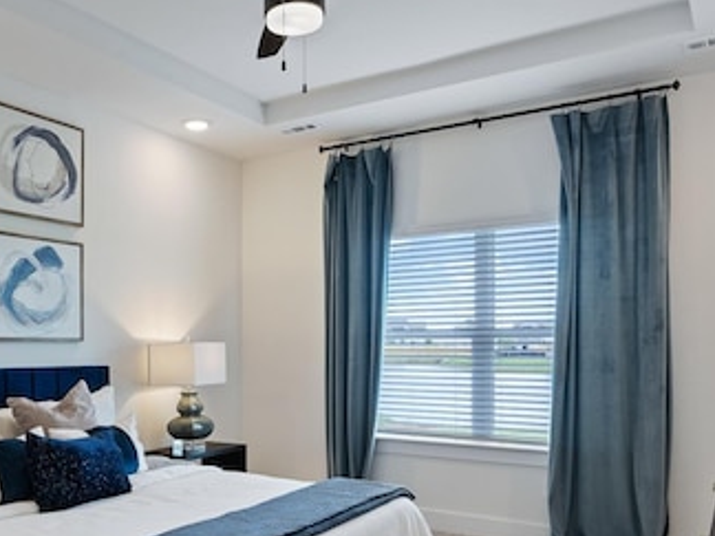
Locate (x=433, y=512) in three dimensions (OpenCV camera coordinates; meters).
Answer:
(0.52, 1.69, 5.07)

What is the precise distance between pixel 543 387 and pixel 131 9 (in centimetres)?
329

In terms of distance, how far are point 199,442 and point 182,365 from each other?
0.56m

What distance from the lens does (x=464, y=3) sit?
12.7 ft

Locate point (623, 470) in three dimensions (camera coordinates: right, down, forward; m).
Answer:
(1.51, 1.19, 4.48)

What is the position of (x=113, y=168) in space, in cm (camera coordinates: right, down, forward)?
(-157, -64, 467)

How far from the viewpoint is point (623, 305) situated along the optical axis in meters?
4.59

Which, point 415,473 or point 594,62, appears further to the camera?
point 415,473

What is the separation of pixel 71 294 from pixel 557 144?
307 centimetres

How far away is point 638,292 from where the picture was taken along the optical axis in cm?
457

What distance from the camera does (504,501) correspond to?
4887 mm

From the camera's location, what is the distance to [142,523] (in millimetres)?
2605

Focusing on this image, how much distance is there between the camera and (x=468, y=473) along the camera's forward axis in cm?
501

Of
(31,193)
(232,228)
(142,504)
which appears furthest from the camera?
(232,228)

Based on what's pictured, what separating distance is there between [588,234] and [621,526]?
171 centimetres

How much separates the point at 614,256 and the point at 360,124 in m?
1.82

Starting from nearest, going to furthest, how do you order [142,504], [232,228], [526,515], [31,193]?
[142,504], [31,193], [526,515], [232,228]

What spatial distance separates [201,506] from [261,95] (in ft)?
9.73

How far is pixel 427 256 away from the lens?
5306mm

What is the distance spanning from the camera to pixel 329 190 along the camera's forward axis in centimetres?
549

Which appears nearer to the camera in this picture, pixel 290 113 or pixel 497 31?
pixel 497 31

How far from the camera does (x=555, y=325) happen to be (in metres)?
4.80

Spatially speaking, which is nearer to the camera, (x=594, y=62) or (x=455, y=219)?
(x=594, y=62)
